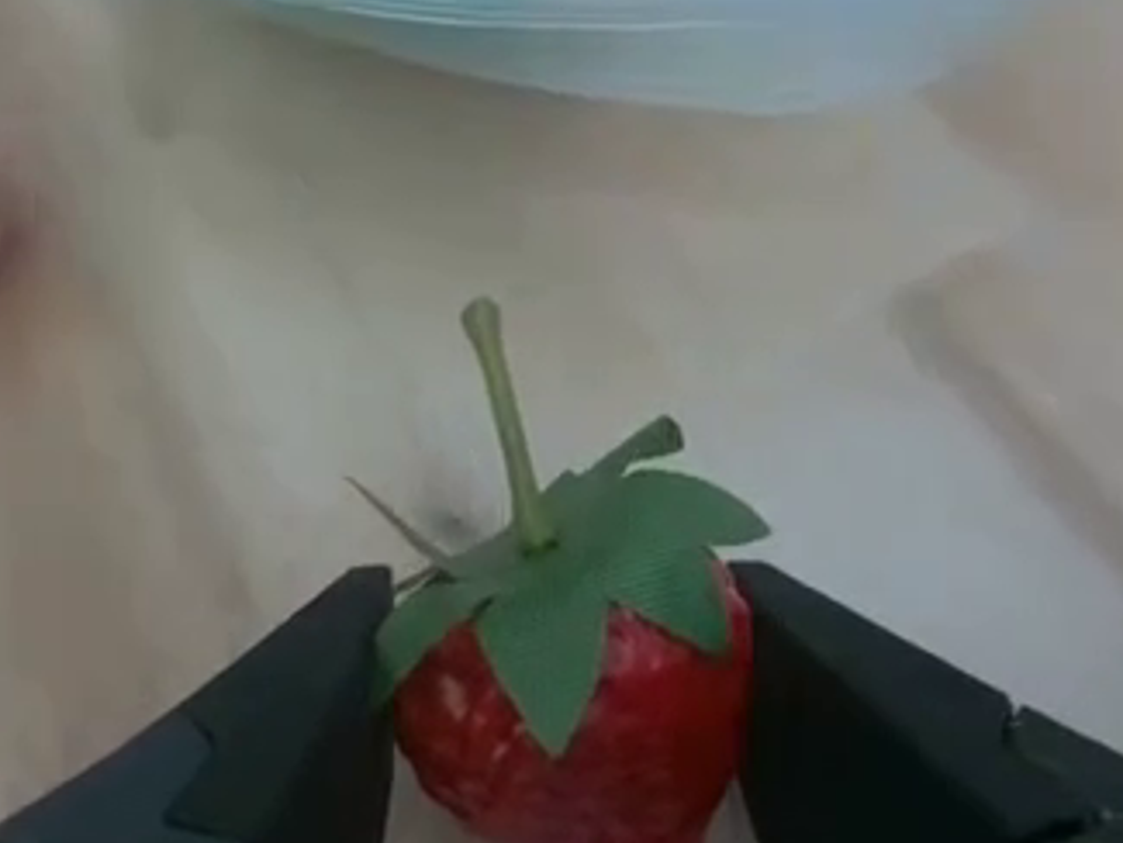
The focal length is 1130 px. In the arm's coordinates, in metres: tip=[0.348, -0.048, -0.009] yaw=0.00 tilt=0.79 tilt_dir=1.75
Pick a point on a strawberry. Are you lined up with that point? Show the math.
Strawberry: at (575, 692)
Spot straight below the gripper: (560, 604)
Gap right in the picture: about 0.003 m
Gap up in the picture: about -0.011 m
Picture right, in the arm's axes = (cos(yaw), sin(yaw)) = (cos(0.00), sin(0.00)) = (1.000, 0.000)
Picture up, in the arm's axes = (-sin(yaw), cos(yaw)) = (0.000, 1.000)
Move = gap right * picture right + gap up * picture up = 0.003 * (1.000, 0.000) + (-0.011) * (0.000, 1.000) = (0.003, -0.011) m
Goal = tip + move = (0.348, -0.048) + (0.003, -0.011) = (0.351, -0.059) m
Distance to move = sqrt(0.003^2 + (-0.011)^2) = 0.011 m
Lined up (within 0.02 m)? 0.011 < 0.02, so yes
